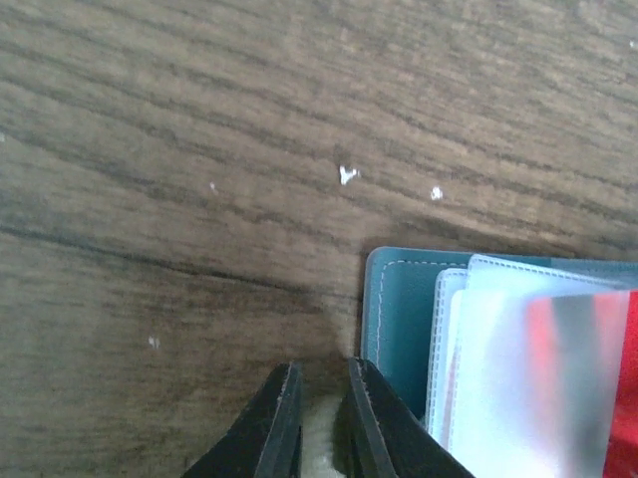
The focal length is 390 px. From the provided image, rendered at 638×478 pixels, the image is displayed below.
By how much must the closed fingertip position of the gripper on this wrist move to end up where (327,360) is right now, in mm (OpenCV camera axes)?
(1, -4, 6)

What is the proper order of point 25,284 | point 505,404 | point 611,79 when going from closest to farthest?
1. point 25,284
2. point 505,404
3. point 611,79

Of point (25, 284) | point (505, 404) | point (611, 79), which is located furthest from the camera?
point (611, 79)

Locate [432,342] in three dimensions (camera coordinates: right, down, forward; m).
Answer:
(0.028, 0.026, 0.100)

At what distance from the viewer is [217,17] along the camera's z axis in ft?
0.31

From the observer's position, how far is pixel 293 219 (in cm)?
9.9

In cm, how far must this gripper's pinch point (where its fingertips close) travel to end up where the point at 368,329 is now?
1.8

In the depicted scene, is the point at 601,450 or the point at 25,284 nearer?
the point at 25,284

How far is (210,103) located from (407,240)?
6.1cm

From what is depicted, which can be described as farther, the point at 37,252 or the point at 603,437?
the point at 603,437

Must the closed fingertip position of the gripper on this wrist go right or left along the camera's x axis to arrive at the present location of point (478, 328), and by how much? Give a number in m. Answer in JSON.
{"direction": "right", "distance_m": 0.039}

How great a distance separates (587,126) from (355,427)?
0.12 metres

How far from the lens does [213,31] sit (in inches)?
3.71

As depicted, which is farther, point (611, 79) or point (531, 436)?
point (611, 79)

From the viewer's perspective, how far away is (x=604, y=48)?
12.7 centimetres

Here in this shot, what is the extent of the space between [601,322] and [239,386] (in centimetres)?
10.8

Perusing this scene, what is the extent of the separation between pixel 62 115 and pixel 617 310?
0.16 metres

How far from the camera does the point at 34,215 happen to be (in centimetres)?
8.4

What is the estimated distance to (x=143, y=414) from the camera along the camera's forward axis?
0.09 metres

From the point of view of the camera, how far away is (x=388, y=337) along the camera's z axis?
101mm

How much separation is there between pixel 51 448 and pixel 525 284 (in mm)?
122

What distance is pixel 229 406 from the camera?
94 millimetres

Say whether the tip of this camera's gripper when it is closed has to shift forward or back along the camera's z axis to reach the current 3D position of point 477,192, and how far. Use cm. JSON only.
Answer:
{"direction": "forward", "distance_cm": 1.8}

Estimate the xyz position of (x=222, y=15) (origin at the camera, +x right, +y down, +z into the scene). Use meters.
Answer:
(-0.025, -0.056, 0.095)

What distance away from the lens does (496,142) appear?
4.54 inches

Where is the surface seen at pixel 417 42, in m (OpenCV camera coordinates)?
(0.026, -0.056, 0.109)
